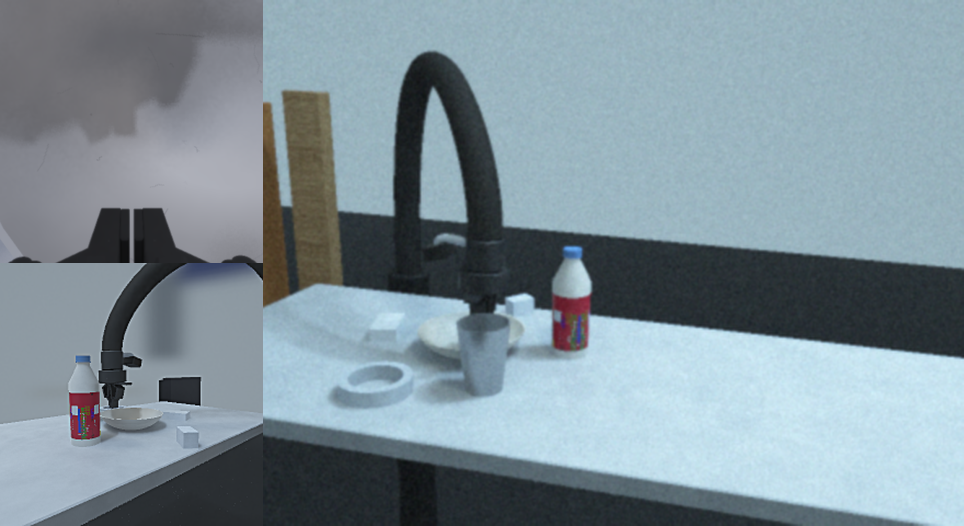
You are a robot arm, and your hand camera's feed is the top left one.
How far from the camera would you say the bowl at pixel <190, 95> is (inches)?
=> 6.4in
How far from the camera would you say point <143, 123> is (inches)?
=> 6.6in
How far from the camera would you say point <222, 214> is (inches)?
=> 7.0in
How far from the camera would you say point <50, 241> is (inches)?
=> 6.1in
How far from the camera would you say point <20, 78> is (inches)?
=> 5.7in
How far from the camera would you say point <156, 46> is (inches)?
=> 6.2in
